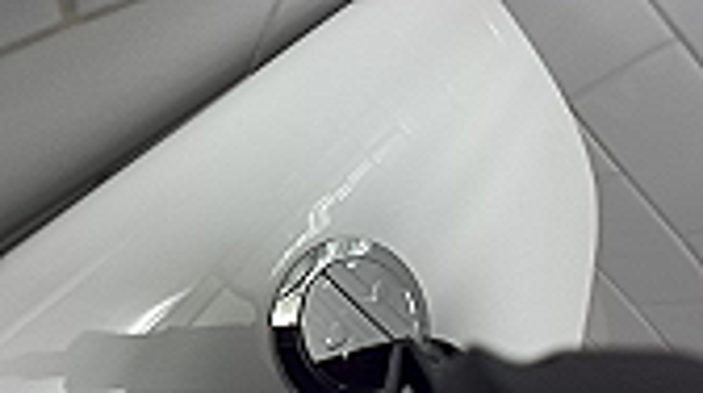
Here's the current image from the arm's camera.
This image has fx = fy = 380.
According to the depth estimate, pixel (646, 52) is 10.4 in from the camera.
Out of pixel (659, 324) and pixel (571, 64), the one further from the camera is pixel (659, 324).
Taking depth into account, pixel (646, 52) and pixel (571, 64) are 2.0 in apart.
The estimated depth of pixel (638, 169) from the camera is 12.5 in.
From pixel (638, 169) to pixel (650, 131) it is 1.5 in.
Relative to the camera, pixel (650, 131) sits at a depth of 11.6 in.
